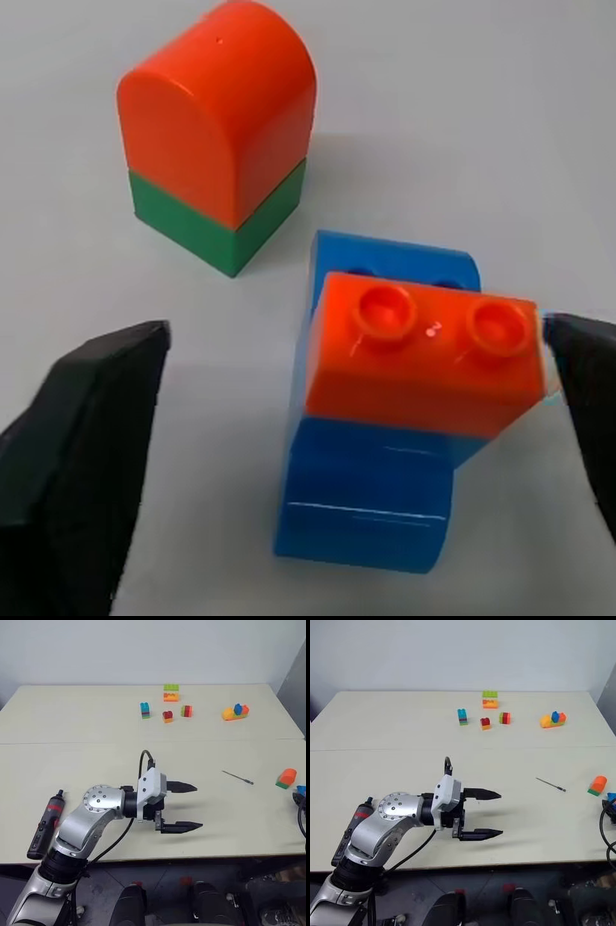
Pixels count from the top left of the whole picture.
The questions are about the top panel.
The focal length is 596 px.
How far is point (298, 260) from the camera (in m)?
0.16
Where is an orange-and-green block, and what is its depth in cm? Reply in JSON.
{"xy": [216, 136], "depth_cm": 11.8}
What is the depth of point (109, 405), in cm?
7.3
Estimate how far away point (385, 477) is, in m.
0.11
